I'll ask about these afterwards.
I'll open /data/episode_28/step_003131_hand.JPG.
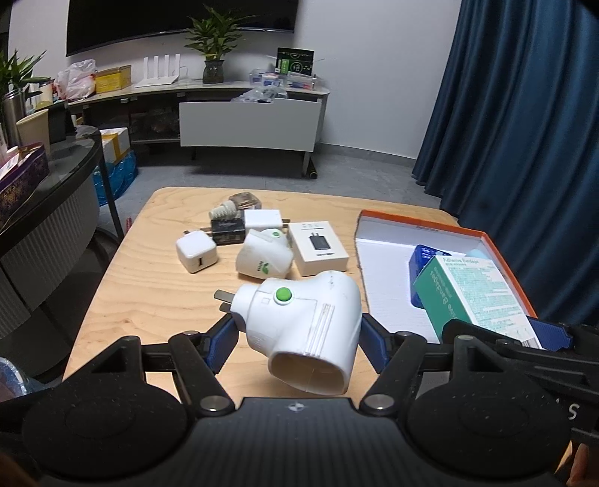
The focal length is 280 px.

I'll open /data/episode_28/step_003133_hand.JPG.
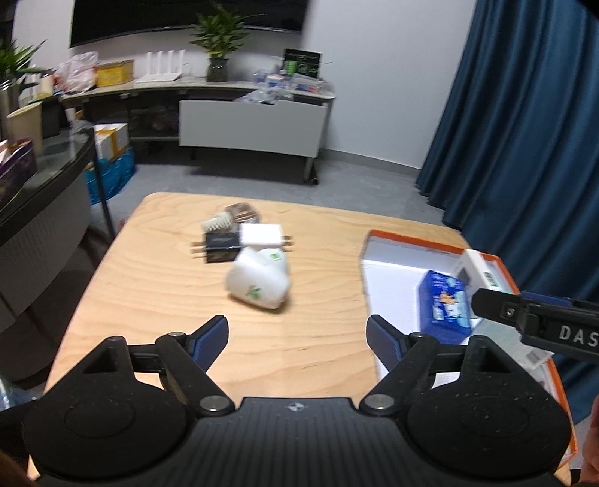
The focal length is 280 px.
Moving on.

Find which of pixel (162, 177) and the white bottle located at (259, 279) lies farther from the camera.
Pixel (162, 177).

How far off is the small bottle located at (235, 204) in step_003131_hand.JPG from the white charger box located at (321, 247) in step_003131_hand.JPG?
~139 mm

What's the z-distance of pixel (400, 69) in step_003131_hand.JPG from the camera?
1231 mm, roughly.

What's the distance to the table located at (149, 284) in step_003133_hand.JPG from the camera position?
271 mm.

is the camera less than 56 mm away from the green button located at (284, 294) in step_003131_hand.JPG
No.

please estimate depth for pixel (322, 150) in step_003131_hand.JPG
Roughly 1607 mm from the viewpoint.

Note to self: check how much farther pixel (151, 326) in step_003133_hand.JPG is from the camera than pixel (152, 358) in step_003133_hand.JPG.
The gap is 148 mm.

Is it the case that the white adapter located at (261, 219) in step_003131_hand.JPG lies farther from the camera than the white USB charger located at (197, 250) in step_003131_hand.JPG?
Yes.

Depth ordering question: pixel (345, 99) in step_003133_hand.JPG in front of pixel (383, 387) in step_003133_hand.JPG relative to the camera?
No.

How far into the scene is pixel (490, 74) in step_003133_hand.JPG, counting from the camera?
About 870 mm from the camera.

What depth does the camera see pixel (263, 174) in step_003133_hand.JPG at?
It's 1306 mm away.

